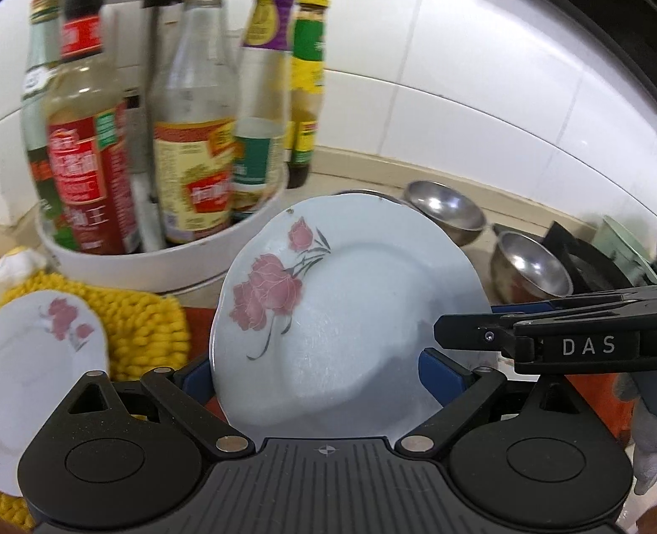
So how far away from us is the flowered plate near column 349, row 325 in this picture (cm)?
Roughly 13.9cm.
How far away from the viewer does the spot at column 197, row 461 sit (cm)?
Roughly 5.0cm.
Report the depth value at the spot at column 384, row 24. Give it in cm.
Roughly 32.5cm.
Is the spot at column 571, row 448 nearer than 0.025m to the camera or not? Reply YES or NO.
NO.
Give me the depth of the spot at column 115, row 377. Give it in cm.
Roughly 16.0cm.
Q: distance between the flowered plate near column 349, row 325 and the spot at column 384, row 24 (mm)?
Roughly 407mm.
